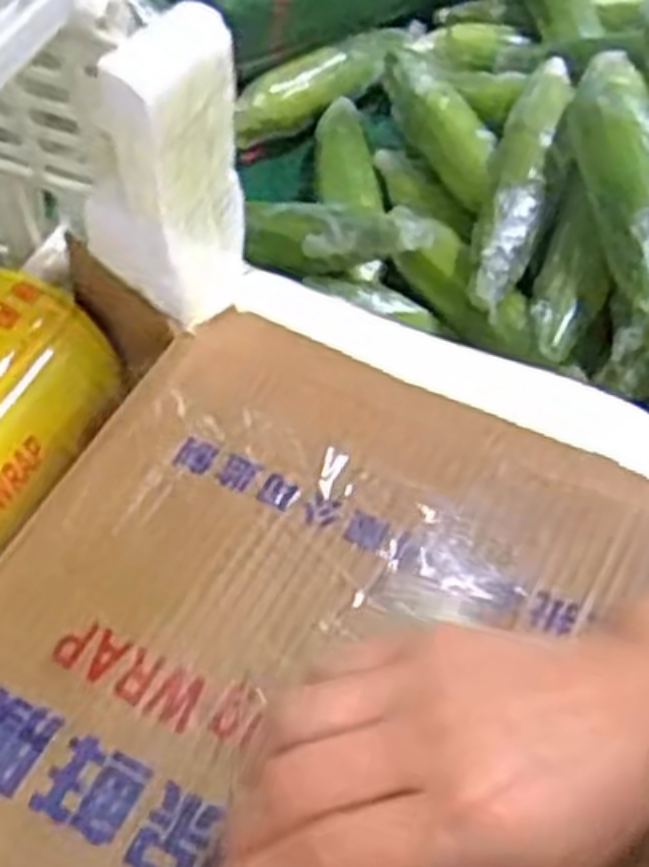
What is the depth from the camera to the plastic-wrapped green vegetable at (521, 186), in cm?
80.1
